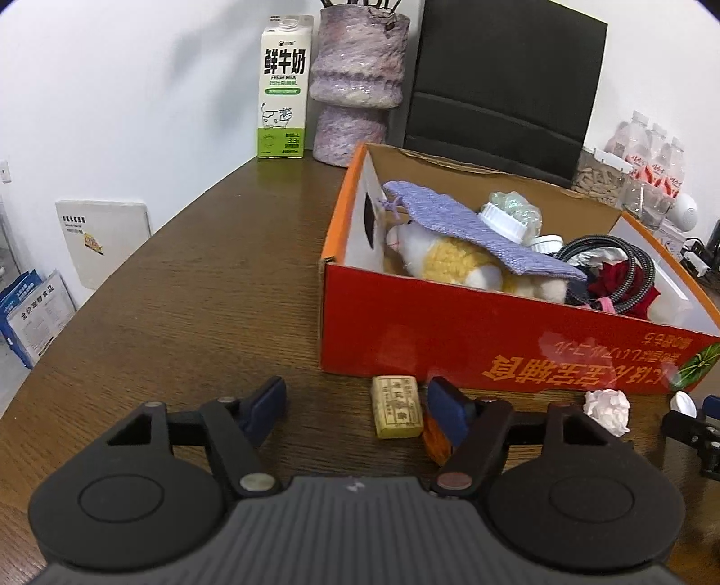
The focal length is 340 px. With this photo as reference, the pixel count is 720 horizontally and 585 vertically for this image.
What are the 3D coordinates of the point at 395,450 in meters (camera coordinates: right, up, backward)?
(0.018, -0.072, -0.150)

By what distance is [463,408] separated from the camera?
0.106m

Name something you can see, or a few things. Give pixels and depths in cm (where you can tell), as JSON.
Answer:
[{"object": "small tan block", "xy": [396, 407], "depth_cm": 15.6}, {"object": "wooden table", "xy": [189, 288], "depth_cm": 22.5}, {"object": "milk carton", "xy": [285, 86], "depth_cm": 41.0}, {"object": "red box", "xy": [450, 342], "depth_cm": 15.4}, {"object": "orange-brown scrap", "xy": [435, 439]}]

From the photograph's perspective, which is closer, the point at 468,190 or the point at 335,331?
the point at 335,331

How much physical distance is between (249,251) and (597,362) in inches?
10.53

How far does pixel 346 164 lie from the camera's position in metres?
0.459

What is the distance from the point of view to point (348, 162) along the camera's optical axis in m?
0.456

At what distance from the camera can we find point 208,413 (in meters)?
0.087

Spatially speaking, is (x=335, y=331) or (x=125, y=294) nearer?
(x=335, y=331)

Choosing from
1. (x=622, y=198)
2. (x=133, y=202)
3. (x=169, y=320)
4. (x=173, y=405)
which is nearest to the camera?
(x=173, y=405)

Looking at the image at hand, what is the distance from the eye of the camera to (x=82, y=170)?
0.629 meters

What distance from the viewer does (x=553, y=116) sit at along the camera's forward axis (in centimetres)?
35.8

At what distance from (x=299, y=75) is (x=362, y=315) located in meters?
0.428

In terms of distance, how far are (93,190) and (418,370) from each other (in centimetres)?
95.8

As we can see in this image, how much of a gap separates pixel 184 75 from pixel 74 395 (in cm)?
62.8

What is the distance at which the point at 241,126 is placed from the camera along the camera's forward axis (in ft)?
1.789

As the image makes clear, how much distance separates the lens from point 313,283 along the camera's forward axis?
24.5cm

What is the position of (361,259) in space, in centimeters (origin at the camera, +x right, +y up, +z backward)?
(0.2, 2.3, -18.2)
